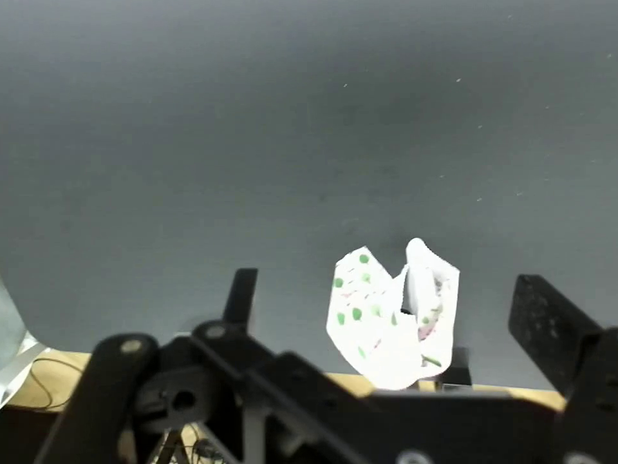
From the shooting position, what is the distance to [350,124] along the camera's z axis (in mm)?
559

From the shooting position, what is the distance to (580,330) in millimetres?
128

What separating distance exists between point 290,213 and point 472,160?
0.238 m

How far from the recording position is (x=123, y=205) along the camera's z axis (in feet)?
2.179

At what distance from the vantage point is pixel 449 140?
555 millimetres

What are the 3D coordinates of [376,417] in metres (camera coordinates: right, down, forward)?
(0.011, 0.031, 0.079)

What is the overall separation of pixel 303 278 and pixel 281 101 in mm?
261

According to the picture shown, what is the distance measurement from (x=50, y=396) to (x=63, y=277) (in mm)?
1899

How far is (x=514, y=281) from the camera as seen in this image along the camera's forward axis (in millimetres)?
650

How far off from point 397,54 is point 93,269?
0.552 metres

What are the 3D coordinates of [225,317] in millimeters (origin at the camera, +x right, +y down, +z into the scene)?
(-23, 23, 127)

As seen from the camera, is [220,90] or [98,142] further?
[98,142]

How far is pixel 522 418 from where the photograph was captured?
0.091 meters

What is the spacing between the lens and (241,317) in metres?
0.125

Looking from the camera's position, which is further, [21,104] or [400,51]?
[21,104]

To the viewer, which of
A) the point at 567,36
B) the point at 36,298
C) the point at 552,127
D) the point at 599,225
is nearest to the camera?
the point at 567,36

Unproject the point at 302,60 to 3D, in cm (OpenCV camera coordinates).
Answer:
(-0.8, -19.1, 52.7)

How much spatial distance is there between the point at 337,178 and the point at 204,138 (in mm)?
175

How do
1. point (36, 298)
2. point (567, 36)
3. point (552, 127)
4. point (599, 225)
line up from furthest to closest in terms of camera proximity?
point (36, 298)
point (599, 225)
point (552, 127)
point (567, 36)

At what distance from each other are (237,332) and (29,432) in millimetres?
2658

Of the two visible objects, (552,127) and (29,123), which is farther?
(29,123)

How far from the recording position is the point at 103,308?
0.785m

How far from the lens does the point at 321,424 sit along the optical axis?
0.260 feet
